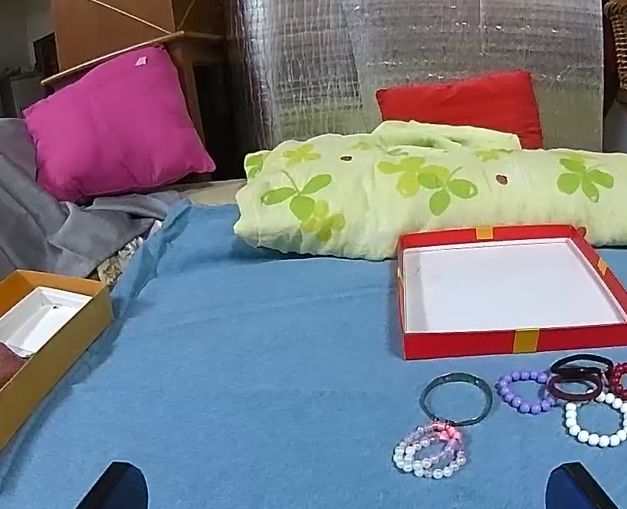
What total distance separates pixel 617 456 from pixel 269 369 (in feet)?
1.135

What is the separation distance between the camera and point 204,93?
4.053 feet

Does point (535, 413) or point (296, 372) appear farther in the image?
point (296, 372)

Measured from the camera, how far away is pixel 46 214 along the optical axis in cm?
81.4

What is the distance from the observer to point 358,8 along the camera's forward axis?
1135 mm

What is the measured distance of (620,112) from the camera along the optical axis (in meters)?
1.104

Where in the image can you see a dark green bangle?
(457, 398)

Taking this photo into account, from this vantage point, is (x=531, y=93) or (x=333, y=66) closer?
(x=531, y=93)

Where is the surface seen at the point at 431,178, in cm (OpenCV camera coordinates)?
(17.5, -11.6, 68.6)

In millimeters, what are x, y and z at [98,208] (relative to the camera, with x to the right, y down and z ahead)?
(-432, -104, 881)

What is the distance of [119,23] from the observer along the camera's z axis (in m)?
1.046

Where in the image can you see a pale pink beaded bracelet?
(430, 451)

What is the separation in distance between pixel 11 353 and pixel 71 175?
1.574ft

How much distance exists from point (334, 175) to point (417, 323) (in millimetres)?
312

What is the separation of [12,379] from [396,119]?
1.053m

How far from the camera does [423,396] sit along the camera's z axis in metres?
0.398

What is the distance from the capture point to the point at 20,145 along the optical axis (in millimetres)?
943

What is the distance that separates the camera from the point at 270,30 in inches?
47.12

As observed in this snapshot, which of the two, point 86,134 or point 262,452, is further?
point 86,134
